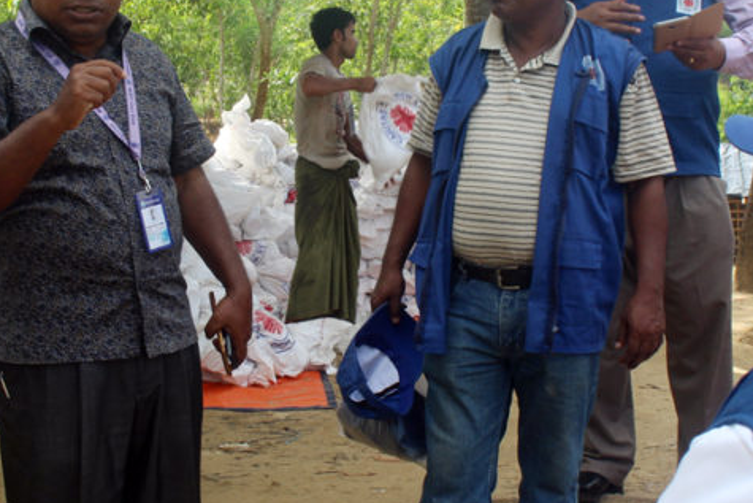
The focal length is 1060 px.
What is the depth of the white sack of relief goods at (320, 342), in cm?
596.1
